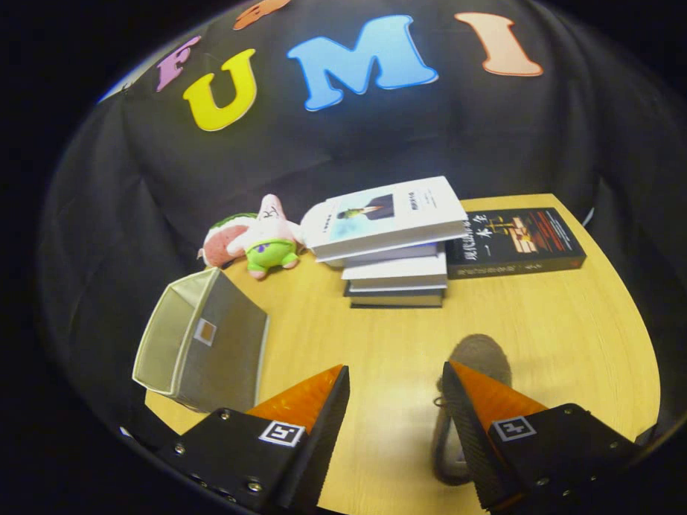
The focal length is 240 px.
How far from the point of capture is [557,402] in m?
0.144

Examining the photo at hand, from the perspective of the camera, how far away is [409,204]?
35.7 cm

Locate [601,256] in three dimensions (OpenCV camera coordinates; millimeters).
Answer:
(500, -10, 260)

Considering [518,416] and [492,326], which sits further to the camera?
[492,326]

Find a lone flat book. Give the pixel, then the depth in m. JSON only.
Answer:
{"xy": [515, 240], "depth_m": 0.346}

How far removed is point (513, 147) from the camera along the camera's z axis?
42.8 cm

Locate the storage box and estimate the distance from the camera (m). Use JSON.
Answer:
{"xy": [204, 346], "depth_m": 0.289}

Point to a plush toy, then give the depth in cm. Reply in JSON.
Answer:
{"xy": [264, 236], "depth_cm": 56.7}

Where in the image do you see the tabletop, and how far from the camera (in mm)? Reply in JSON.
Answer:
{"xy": [569, 329], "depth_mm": 213}

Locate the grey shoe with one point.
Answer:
(481,353)

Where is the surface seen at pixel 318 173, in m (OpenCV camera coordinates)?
(-0.076, -0.256, 0.611)

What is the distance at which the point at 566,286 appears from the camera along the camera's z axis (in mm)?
267

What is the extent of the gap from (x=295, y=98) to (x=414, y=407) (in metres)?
0.745

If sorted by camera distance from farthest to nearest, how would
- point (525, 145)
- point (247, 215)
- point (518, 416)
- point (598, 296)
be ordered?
point (247, 215), point (525, 145), point (598, 296), point (518, 416)

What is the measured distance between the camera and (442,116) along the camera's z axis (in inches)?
17.10

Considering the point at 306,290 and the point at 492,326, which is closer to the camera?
the point at 492,326

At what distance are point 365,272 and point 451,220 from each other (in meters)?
0.154

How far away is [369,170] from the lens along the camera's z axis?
0.579 m

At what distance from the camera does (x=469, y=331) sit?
0.293 m

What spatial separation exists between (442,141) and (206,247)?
2.610 ft

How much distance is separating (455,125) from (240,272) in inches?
28.70

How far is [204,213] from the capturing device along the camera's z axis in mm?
762
